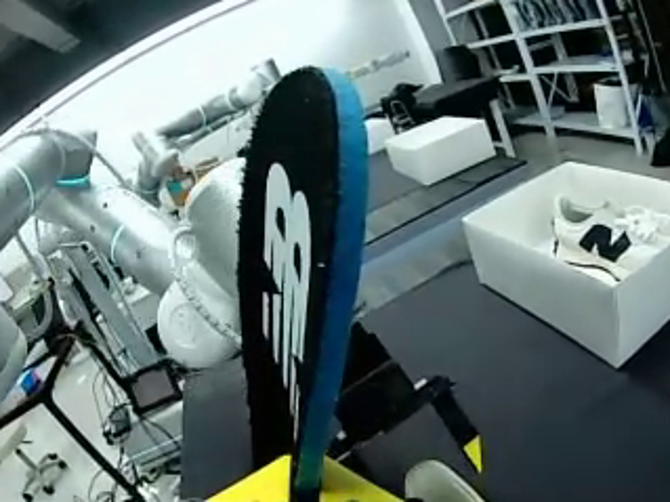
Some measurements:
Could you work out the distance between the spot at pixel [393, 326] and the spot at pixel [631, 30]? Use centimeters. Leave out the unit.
299.6
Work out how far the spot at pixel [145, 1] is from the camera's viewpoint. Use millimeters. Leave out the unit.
3839
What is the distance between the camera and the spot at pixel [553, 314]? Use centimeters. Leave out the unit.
62.5
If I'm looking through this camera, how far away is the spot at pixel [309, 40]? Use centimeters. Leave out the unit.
441.8
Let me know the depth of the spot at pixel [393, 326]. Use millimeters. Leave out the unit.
846
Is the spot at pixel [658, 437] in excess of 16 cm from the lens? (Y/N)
Y
